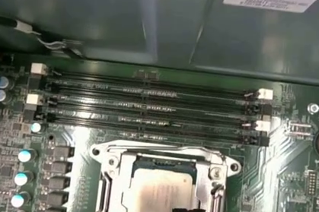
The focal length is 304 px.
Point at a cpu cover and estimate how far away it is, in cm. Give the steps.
Location: (111, 189)
Edges: (97, 193), (223, 205)
Apparent span = √((223 − 97)² + (205 − 193)²) = 127 px
Real span ≈ 8.3 cm
Distance from the camera = focal length × real span ÷ apparent span = 304 × 8.3 ÷ 127 = 19.9 cm
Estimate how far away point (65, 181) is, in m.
0.198
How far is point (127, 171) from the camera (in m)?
0.197
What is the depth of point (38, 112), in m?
0.192
